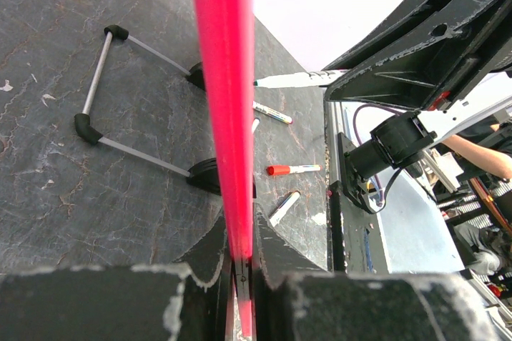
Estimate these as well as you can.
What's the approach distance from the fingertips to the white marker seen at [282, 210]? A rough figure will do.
112 millimetres
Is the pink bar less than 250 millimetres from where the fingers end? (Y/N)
Y
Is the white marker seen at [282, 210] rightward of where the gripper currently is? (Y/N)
Y
